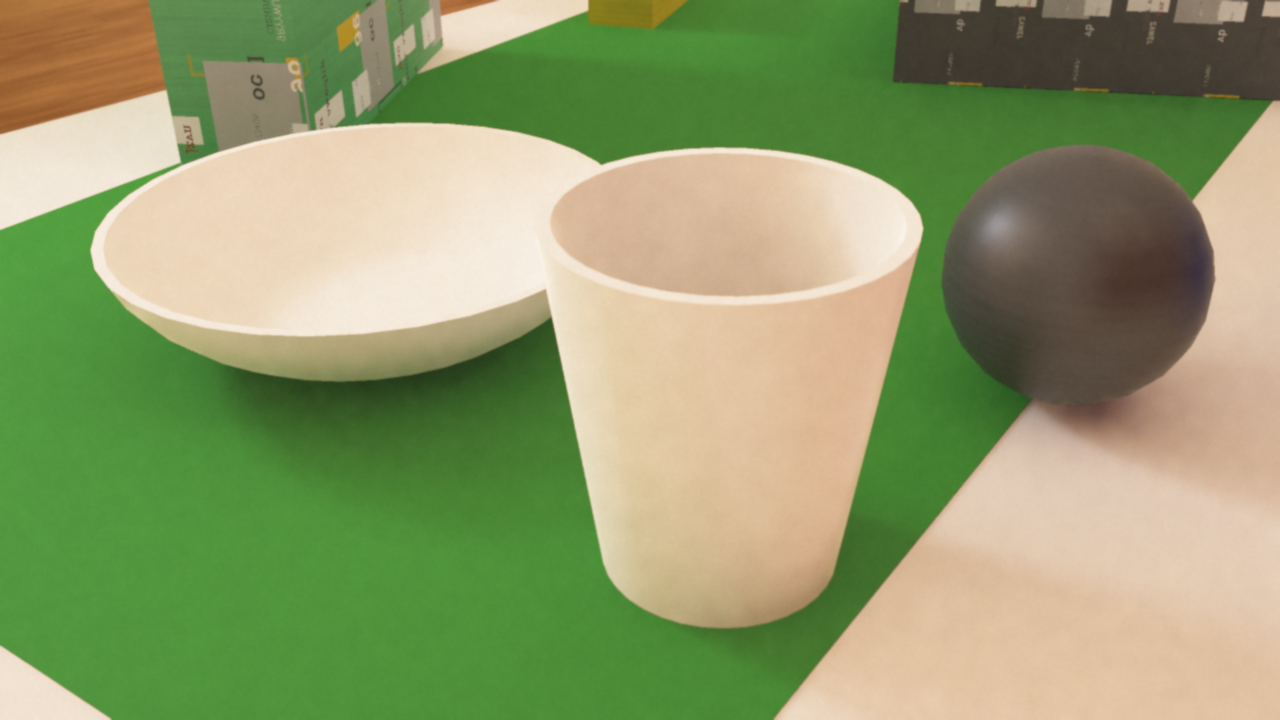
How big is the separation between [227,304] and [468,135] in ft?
0.328

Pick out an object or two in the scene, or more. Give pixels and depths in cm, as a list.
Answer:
- cup (724,383): 23.0 cm
- ball (1078,275): 30.3 cm

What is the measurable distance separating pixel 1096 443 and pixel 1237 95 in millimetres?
299

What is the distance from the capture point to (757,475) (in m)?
0.243

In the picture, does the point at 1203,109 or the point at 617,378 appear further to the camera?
the point at 1203,109

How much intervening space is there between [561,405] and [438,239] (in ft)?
0.344

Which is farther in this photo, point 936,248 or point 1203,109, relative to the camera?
point 1203,109

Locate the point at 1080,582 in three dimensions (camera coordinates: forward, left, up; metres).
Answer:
(0.281, -0.096, -0.048)

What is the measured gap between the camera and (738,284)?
0.292 meters

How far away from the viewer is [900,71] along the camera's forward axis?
578 mm

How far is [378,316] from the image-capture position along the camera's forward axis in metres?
0.383

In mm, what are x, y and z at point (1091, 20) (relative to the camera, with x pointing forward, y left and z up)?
(552, -192, 145)

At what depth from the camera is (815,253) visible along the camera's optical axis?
0.281 m

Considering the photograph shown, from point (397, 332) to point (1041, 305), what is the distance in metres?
0.154

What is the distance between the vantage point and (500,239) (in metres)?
0.419

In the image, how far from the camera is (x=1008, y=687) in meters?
0.254

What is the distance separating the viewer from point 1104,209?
30.5 cm

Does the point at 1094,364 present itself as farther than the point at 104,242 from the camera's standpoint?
No
